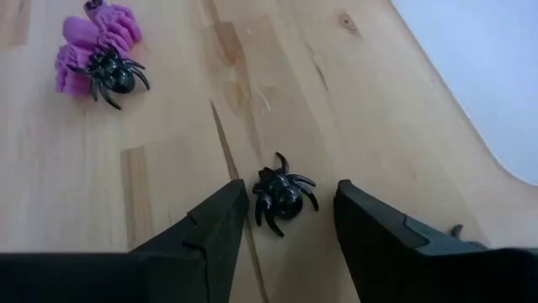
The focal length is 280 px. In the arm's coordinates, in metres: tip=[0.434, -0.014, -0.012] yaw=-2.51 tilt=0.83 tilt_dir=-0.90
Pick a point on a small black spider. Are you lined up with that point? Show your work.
Small black spider: at (284, 195)
Where the gripper would land if lowered straight down: (292, 198)
Gap right in the picture ≈ -0.003 m
Gap up in the picture ≈ 0.001 m
Picture right, in the arm's axes = (cos(yaw), sin(yaw)) = (cos(-2.51), sin(-2.51)) = (-0.807, -0.590)
Picture up, in the arm's axes = (-sin(yaw), cos(yaw)) = (0.590, -0.807)
Move = gap right × picture right + gap up × picture up = -0.003 × (-0.807, -0.590) + 0.001 × (0.590, -0.807) = (0.003, 0.001) m
New position = tip + move = (0.434, -0.014) + (0.003, 0.001) = (0.437, -0.013) m
Distance to move = √(0.003² + 0.001²) = 0.003 m
Lined up (within 0.02 m)? 0.003 < 0.02, so yes
